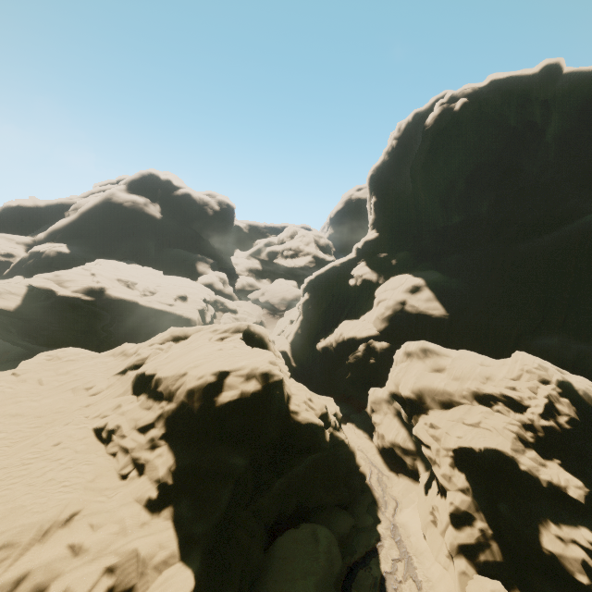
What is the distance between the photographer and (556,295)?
3052cm

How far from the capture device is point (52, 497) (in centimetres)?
1040

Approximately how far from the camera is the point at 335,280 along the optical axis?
4641 cm

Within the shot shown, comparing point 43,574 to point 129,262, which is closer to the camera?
point 43,574

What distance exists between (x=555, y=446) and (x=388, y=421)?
12.6m

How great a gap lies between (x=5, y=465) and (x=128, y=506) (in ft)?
18.1

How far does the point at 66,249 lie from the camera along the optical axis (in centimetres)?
6372

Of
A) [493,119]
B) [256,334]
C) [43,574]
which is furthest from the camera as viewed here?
[493,119]

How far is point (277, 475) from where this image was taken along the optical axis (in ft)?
49.1

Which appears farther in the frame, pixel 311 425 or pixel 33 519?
pixel 311 425

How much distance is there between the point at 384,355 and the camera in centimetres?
3338

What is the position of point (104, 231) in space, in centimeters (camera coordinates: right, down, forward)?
(-4766, -1596, 7350)

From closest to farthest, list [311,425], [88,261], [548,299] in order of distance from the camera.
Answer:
[311,425] → [548,299] → [88,261]

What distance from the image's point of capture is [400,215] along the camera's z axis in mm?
44625

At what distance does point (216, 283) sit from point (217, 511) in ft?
208

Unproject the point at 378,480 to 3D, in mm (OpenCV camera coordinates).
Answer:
(6997, 15596, 25016)

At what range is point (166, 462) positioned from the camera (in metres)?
12.0

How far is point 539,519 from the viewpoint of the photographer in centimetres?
1525

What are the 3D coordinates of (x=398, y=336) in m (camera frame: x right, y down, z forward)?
(11.96, 4.71, 34.62)

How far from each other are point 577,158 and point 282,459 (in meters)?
47.6

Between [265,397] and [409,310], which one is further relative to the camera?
[409,310]

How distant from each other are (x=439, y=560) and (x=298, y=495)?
8.18m

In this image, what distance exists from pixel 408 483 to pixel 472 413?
875 centimetres
